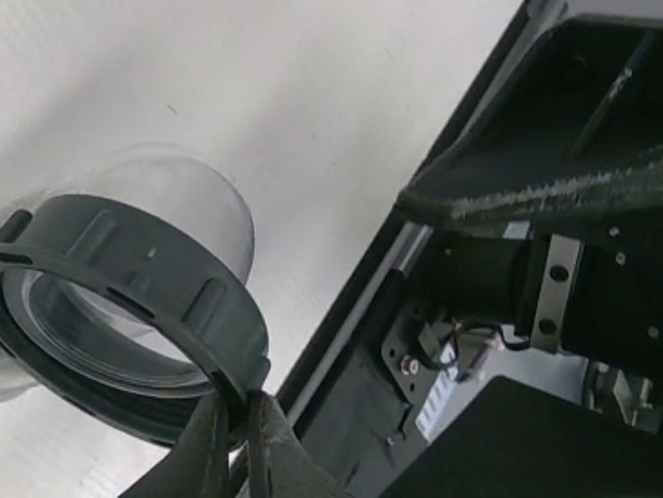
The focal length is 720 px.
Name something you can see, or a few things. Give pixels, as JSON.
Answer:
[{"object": "clear short connector", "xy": [98, 306]}]

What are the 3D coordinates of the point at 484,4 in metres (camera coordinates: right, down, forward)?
(0.115, -0.187, 0.592)

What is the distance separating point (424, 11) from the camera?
1.722ft

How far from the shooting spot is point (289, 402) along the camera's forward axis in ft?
1.431

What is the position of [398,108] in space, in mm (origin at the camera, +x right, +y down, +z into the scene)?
(43, -94, 505)

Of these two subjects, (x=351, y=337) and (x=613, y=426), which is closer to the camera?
(x=613, y=426)

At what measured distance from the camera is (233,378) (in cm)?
13.2

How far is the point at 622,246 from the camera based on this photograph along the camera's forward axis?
21.2 centimetres

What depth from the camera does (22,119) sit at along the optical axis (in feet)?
0.947

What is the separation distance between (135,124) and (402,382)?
272mm

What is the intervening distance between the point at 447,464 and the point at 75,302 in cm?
11.9

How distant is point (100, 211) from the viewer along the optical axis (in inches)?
5.52

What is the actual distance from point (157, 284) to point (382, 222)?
0.377 metres

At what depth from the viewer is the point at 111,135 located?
32.4 centimetres

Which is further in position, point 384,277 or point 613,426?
point 384,277

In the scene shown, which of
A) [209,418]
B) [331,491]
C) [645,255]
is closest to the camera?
[331,491]

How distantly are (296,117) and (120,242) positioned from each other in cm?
30.0

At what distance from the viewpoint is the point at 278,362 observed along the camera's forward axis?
0.423 m
